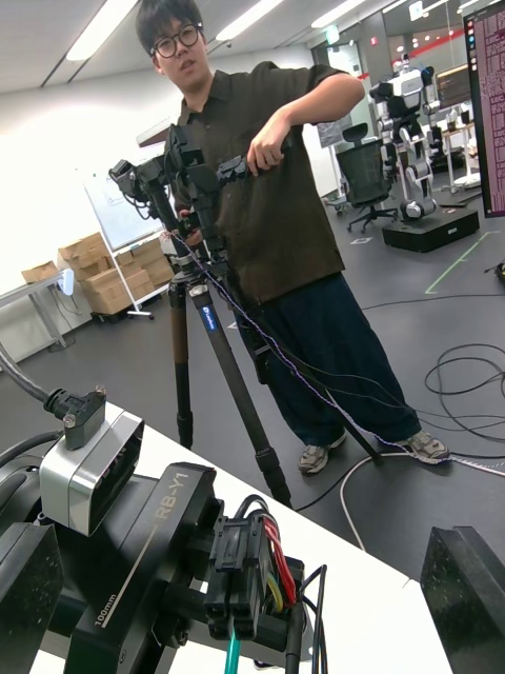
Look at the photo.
The point at (77, 47) appears at a camera distance of 411 cm.
Looking through the camera, the point at (165, 523) is about 20 cm away.
Of the point at (314, 320) and the point at (63, 217), the one in front from the camera's view is the point at (314, 320).
Relative to the camera, the point at (179, 255) sits at a depth of 102 cm.
The camera sees the point at (387, 271) at a depth of 352 cm.
The vector from the point at (314, 320) to the point at (77, 47) has a length of 443 cm.
